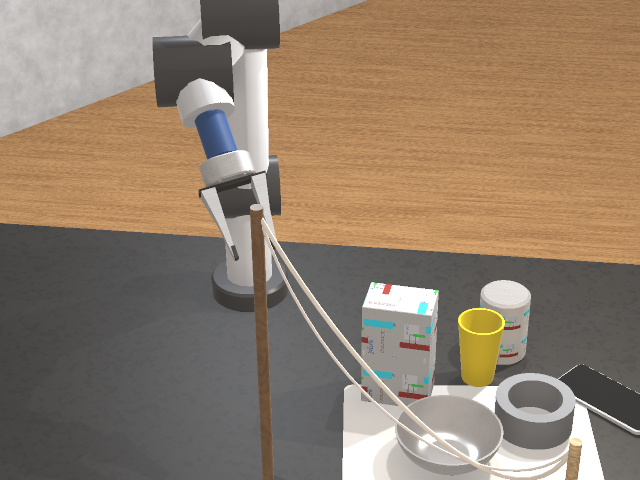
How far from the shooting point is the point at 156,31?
14.191 ft

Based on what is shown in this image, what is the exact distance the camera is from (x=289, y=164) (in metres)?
3.835

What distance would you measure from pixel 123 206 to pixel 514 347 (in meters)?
2.005

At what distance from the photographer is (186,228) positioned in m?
3.507

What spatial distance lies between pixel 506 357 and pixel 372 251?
0.382 metres

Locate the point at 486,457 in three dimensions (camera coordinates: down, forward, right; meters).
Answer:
(0.284, 1.601, 0.217)

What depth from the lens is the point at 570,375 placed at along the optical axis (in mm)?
1811

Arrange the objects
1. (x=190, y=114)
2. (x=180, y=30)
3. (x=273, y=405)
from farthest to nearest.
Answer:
1. (x=180, y=30)
2. (x=273, y=405)
3. (x=190, y=114)

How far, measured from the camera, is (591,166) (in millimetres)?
3803

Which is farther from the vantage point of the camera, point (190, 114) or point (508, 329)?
point (508, 329)

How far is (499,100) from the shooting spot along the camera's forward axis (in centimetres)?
422.2

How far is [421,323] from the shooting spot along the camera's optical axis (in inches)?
66.26

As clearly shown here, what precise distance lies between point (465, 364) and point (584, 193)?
1.980 meters

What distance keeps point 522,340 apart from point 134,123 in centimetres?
250.2

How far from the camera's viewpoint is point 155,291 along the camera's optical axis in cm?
203.2

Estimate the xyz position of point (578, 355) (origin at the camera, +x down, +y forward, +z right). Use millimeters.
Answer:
(176, 1869, 394)

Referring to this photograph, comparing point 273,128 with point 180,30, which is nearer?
point 273,128

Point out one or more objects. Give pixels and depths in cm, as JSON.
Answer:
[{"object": "box", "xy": [399, 342], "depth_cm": 170.8}, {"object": "cup", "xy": [479, 345], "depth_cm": 175.5}]
